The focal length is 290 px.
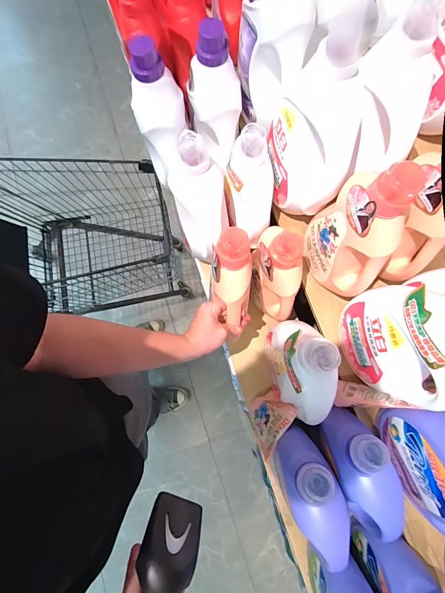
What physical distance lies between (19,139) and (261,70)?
1.898m

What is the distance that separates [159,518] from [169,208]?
1.612 m

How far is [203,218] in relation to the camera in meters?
0.646

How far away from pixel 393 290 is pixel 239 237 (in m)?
0.273

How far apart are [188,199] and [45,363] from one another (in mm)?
408

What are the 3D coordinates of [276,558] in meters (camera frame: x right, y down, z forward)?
(0.252, 1.227, 1.370)

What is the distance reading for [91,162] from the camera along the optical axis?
893 mm

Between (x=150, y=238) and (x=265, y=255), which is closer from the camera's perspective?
(x=265, y=255)

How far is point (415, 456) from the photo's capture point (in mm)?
473

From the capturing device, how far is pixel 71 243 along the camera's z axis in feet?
3.936

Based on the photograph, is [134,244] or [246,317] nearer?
[246,317]

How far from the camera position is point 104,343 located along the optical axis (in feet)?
1.443

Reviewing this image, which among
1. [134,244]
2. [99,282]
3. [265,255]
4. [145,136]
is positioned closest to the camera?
[265,255]

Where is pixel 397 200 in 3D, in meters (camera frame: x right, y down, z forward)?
(0.240, -0.132, 0.402)

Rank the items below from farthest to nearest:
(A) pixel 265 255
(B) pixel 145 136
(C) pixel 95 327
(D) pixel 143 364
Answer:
1. (B) pixel 145 136
2. (A) pixel 265 255
3. (D) pixel 143 364
4. (C) pixel 95 327

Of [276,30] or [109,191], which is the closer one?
[276,30]

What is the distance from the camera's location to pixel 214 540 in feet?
4.661

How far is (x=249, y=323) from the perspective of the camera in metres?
0.787

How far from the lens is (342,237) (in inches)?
19.93

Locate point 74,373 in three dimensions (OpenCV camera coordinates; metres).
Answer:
(-0.215, 0.112, 0.426)

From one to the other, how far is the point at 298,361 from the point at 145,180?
0.811 metres

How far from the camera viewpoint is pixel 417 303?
15.86 inches

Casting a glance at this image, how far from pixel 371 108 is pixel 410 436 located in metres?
0.549
